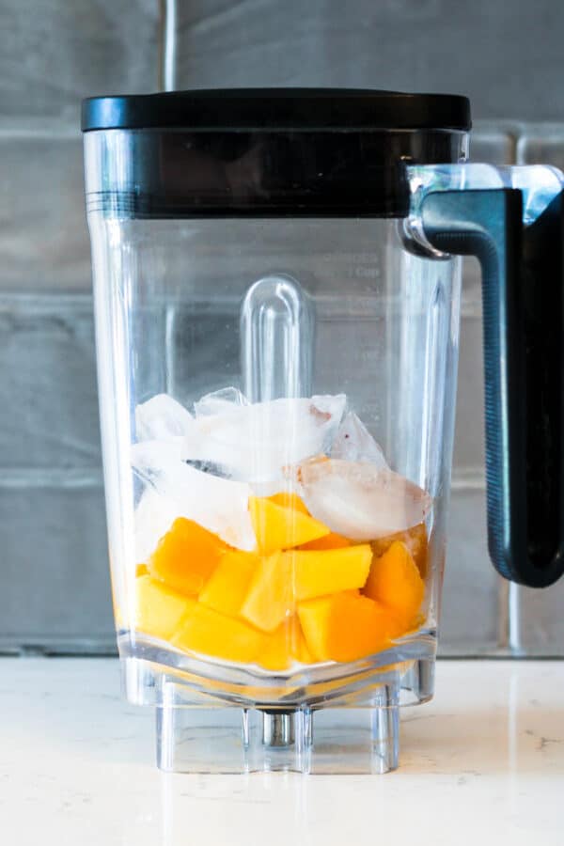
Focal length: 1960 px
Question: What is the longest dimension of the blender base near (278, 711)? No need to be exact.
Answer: Estimated 13 cm.

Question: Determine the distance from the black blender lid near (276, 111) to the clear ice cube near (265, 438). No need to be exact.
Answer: I'd say 13 cm.

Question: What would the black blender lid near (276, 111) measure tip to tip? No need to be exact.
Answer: Estimated 16 cm.

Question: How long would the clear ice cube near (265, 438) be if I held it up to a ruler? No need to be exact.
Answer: 7 cm or so.

